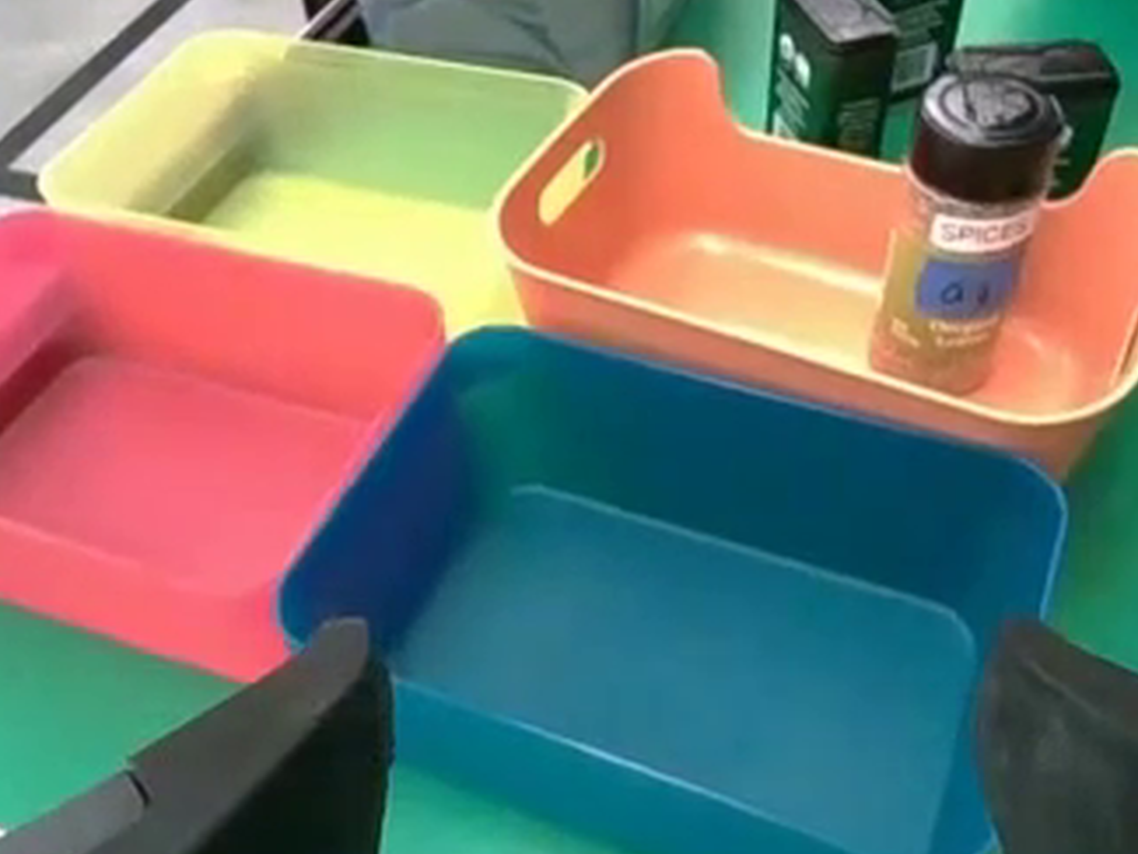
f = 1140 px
Check whether the width of the cap at (989, 124) is under 30 millimeters. True or false? False.
Which of the two, the orange bin or the cap at (989, 124), is further from the camera? The orange bin.
Say how far the orange bin at (691, 229) is from the cap at (989, 124). (Unit: mm) 155 millimeters.
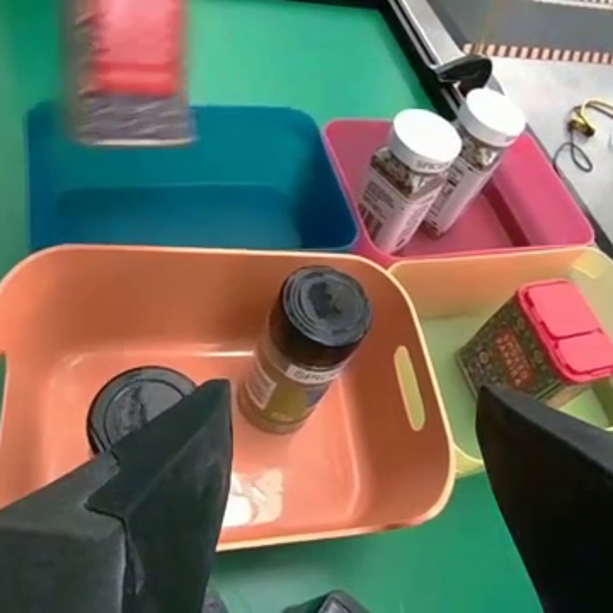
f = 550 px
Check whether the width of the dark round jar at (319, 320) is under 22 millimeters. True or false? False.
Which of the two, the dark round jar at (319, 320) or the container at (458, 288), is further from the camera? The container.
Say how far the orange bin at (103, 312) is from the dark round jar at (319, 320). (Unit: mm) 131 millimeters.
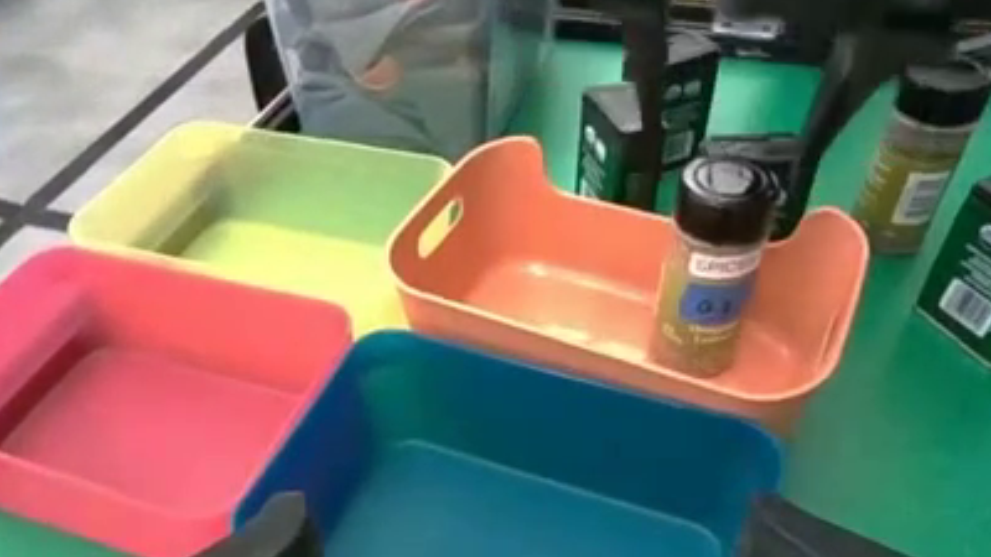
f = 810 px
Which of the two, the cap at (727, 199) or the orange bin, is further from the camera? The orange bin.
Say how far the orange bin at (528, 263) is from the cap at (727, 199). (Unit: mm) 156 millimeters.
